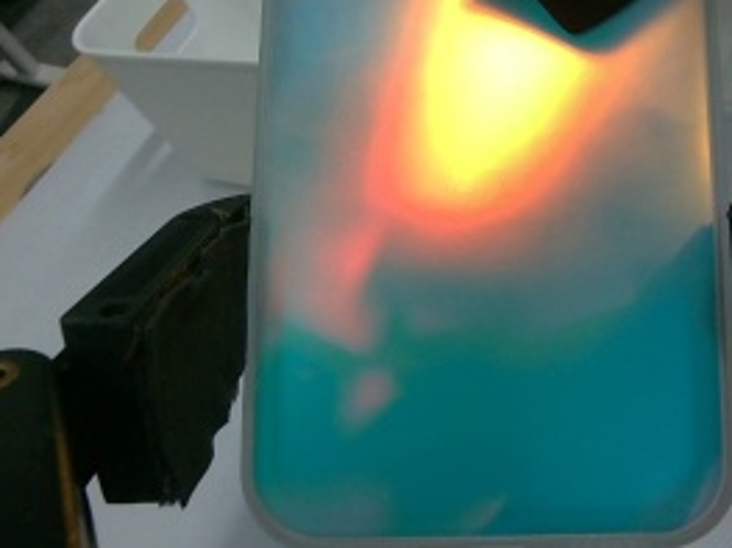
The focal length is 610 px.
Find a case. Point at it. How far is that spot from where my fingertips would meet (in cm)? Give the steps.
Where the fingertips would meet: at (486, 249), depth ≈ 11.2 cm
Case: at (488, 299), depth ≈ 8.0 cm
Forward = object depth - fingertip depth = 8.0 - 11.2 = -3.2 cm
Right of the fingertips ≈ -0.3 cm
Down from the fingertips ≈ 0.5 cm
Total distance = √(forward² + right² + down²) = √((-3.2)² + (-0.3)² + 0.5²) = 3.3 cm
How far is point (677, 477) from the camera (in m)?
0.078
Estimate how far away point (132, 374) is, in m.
0.061
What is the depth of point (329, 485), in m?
0.076
